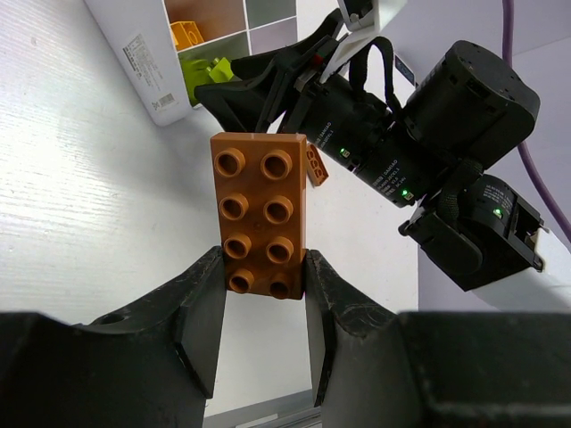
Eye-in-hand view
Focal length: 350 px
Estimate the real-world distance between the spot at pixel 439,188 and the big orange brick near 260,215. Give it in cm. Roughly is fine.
18 cm.
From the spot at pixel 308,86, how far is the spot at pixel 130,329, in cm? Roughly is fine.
21 cm.
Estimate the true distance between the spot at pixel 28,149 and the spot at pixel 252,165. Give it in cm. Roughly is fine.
27 cm.
